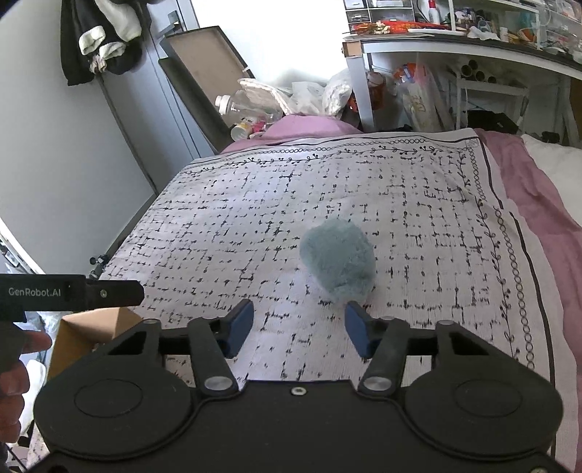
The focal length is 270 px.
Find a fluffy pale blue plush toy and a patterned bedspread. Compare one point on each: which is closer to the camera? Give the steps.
Fluffy pale blue plush toy: at (336, 251), depth ≈ 26.5 cm
Patterned bedspread: at (457, 253), depth ≈ 30.1 cm
Comparison: 26.5 < 30.1
Answer: fluffy pale blue plush toy
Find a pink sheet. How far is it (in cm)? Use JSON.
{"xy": [291, 127], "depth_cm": 70.5}
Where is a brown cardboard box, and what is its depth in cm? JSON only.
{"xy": [82, 330], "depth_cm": 29.1}
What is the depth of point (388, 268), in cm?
31.5
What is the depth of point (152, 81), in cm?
106.8
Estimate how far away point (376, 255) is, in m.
0.333
